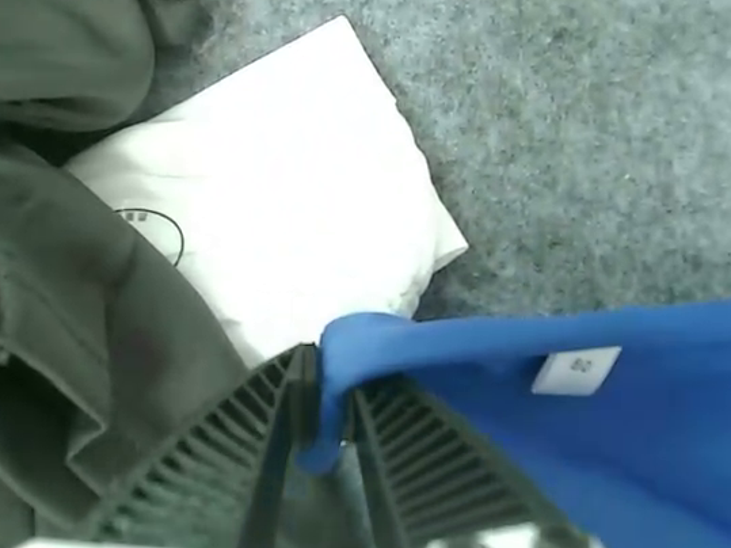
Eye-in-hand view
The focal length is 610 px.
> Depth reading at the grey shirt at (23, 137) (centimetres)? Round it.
13 centimeters
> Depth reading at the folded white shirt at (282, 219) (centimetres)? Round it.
15 centimeters
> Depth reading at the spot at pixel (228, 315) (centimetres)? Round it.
14 centimeters
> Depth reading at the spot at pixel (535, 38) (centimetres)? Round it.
16 centimeters
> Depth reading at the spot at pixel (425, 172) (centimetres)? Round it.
15 centimeters
